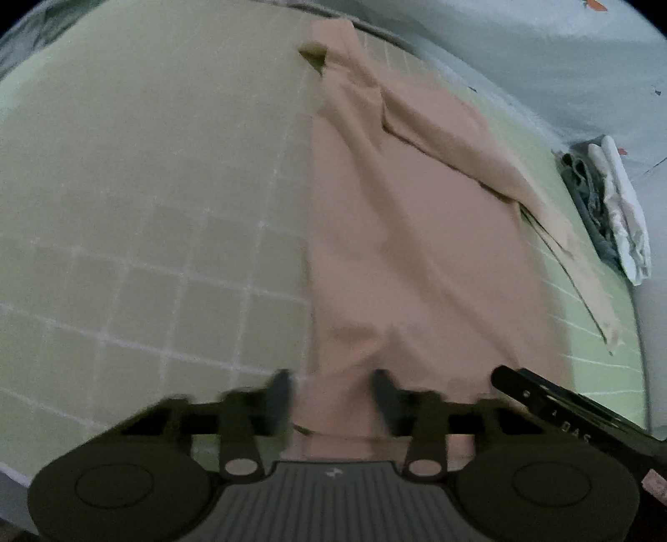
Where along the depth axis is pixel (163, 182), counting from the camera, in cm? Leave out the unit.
16.9

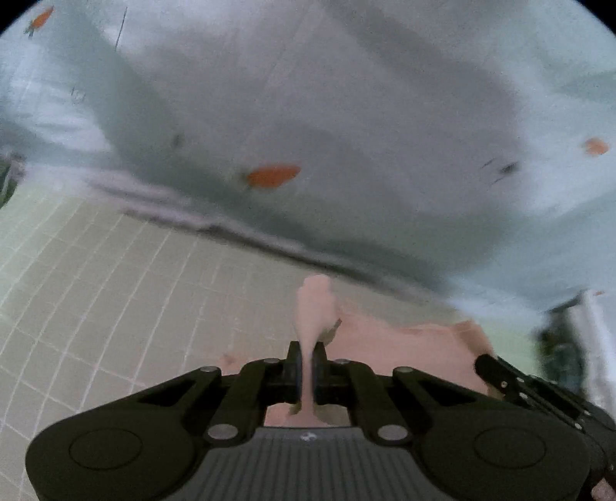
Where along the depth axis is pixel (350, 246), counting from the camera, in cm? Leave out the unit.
40.0

